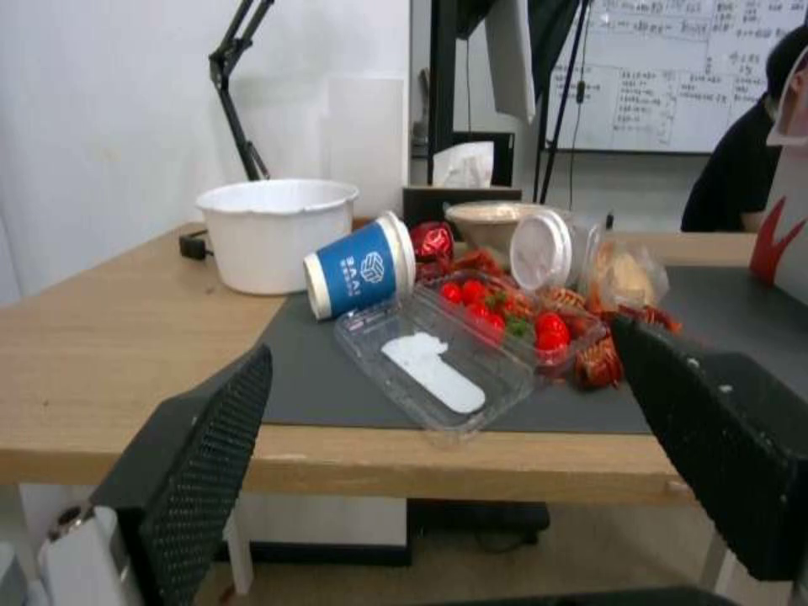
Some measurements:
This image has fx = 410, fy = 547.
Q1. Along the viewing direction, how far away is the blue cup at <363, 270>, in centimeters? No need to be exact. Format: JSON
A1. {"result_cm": 45}

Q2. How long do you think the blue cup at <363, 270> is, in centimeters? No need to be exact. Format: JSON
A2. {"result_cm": 12}

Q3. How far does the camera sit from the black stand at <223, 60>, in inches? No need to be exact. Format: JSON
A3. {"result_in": 28}

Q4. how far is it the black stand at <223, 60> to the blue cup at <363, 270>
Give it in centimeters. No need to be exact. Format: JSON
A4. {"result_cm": 48}

